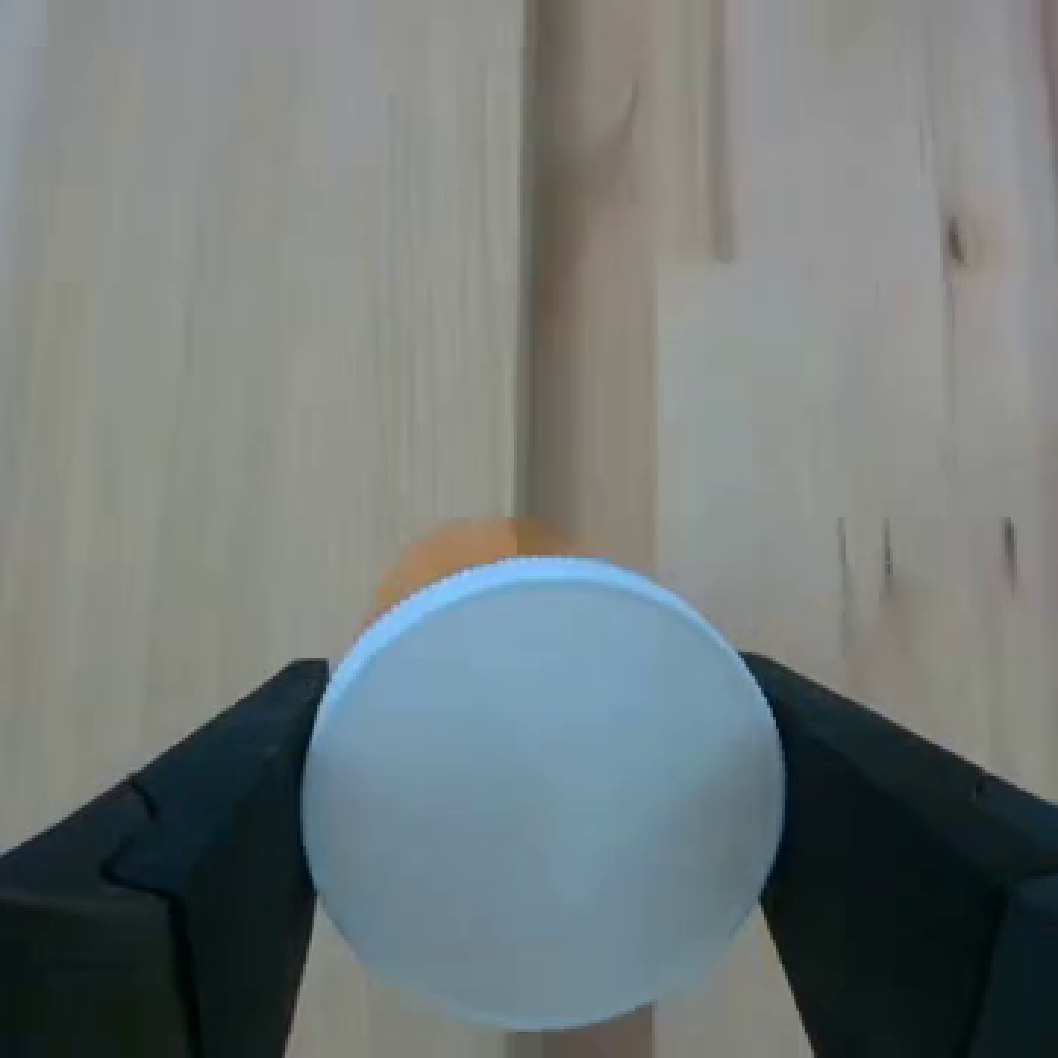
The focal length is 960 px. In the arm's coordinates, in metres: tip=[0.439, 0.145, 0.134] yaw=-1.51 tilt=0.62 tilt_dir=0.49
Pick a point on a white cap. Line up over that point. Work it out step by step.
White cap: pixel (545, 792)
Where the gripper would land: (520, 704)
Offset right in the image: about 0.007 m
Offset up in the image: about -0.008 m
Image right, in the arm's axes = (cos(yaw), sin(yaw)) = (cos(-1.51), sin(-1.51)) = (0.061, -0.998)
Image up, in the arm's axes = (-sin(yaw), cos(yaw)) = (0.998, 0.061)
Move = offset right * image right + offset up * image up = 0.007 * (0.061, -0.998) + (-0.008) * (0.998, 0.061) = (-0.008, -0.007) m
Goal = tip + move = (0.439, 0.145) + (-0.008, -0.007) = (0.431, 0.138) m
Length of the move = sqrt((-0.008)^2 + (-0.007)^2) = 0.011 m
Lined up to begin with (within 0.02 m)? 0.011 < 0.02, so yes
